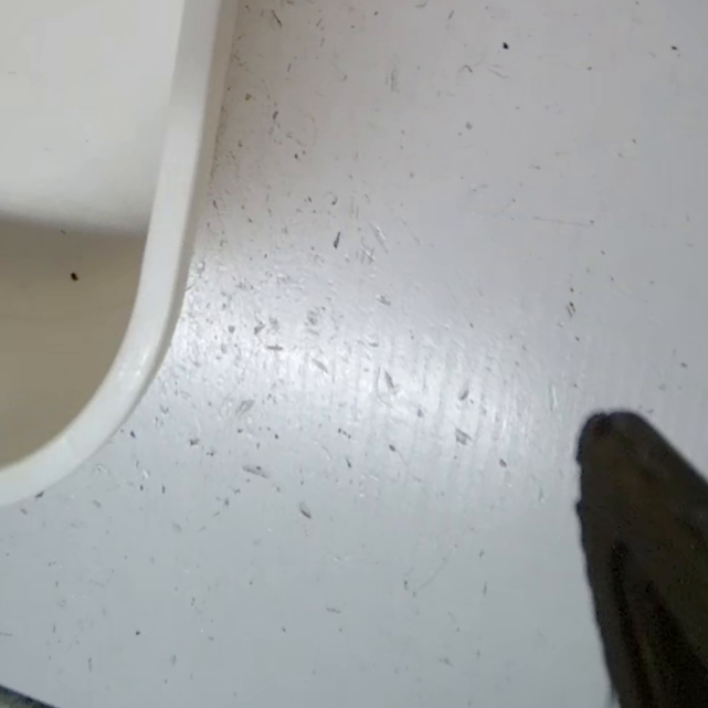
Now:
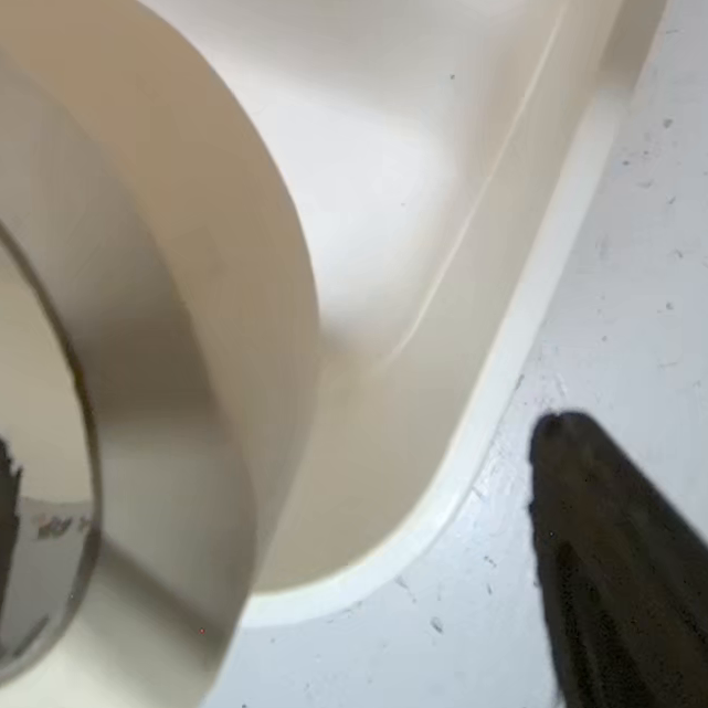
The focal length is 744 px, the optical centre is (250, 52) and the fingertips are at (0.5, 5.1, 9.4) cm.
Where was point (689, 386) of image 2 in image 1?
[504, 204]
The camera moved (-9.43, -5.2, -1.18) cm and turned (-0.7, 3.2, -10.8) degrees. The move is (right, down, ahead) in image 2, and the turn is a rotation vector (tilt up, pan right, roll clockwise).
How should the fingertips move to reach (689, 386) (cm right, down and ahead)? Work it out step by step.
In image 1: (504, 204)
Lens distortion: small
Corrected for the turn = (504, 204) rotated by (0.7, -3.2, 10.8) degrees = (427, 232)
Disparity in x = 427 − 689 = -262 px
Pixels from centre = 427 − 250 = 177 px
Depth = (focal length × move right − pixels from centre × move ahead) ÷ disparity = (744 × (-9.43) − 177 × (-1.18)) ÷ (-262) = (-7015.92 − (-208.86)) ÷ (-262) = -6807.06 ÷ (-262) = 26.0 cm
Right of the camera ≈ 15.4 cm
Down from the camera ≈ 10.9 cm
Offset = (right, down, depth) − fingertips = (15.4, 10.9, 26.0) − (0.5, 5.1, 9.4) = (14.9, 5.8, 16.6) cm
Between the fingers? no
